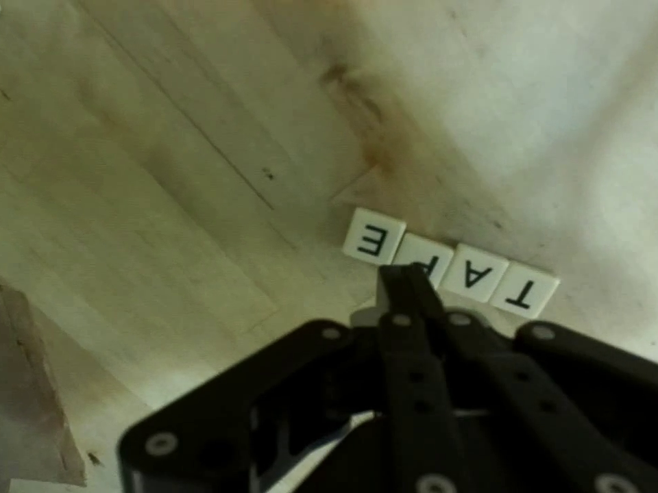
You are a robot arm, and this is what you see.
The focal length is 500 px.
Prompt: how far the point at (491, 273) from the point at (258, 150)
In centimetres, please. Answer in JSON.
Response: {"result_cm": 9.4}

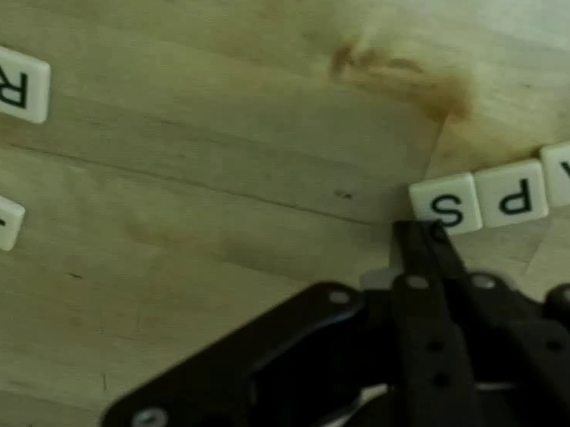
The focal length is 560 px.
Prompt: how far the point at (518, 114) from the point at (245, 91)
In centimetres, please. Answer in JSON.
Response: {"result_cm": 7.6}

